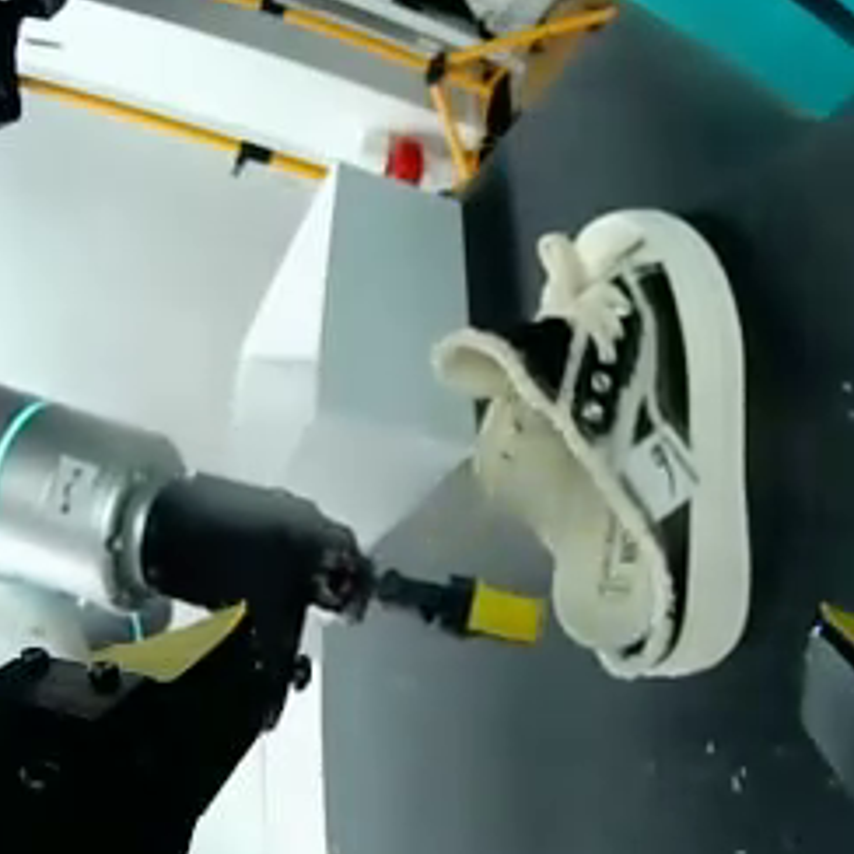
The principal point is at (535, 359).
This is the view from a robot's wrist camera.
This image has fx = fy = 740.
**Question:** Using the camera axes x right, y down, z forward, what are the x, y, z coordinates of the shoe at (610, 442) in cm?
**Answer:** (3.5, 3.7, 33.9)

